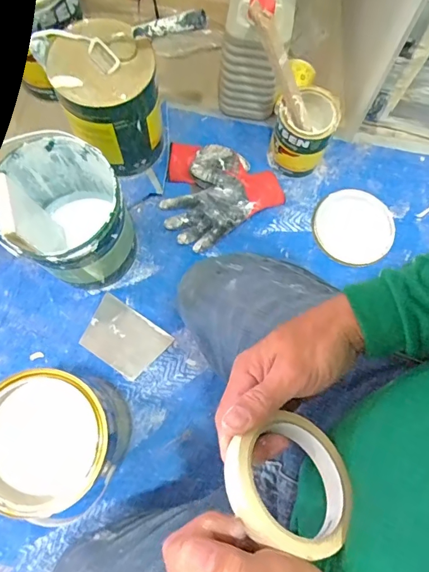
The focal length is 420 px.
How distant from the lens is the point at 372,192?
0.83 metres

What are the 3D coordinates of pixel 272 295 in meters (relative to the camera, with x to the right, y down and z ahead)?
(0.072, 0.012, 0.522)

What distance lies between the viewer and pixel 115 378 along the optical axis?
714mm

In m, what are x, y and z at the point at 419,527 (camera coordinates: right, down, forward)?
(0.107, 0.126, 0.221)

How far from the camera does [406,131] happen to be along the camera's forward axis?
33.95 inches

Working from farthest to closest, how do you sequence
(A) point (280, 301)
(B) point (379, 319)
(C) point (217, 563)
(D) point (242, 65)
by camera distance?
(D) point (242, 65) > (A) point (280, 301) > (B) point (379, 319) > (C) point (217, 563)

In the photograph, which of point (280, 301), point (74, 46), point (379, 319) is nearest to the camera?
point (379, 319)

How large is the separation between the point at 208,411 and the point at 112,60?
0.57m

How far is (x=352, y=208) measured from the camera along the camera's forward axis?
81.1 cm

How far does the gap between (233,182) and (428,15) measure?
375 mm

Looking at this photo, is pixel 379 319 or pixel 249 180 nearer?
pixel 379 319

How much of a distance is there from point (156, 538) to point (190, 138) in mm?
681

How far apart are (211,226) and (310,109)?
0.929 feet

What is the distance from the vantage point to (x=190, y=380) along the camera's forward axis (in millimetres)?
716

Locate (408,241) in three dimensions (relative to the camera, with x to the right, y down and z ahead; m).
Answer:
(0.370, -0.086, 0.803)

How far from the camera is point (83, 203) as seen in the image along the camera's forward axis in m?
0.75

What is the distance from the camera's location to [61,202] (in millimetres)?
740

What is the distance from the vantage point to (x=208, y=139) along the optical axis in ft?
2.77

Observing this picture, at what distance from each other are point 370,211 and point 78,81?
561mm

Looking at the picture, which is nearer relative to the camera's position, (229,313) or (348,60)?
(229,313)

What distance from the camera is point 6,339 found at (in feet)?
2.37

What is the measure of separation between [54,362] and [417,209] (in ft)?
2.40

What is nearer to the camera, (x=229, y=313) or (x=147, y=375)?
(x=229, y=313)
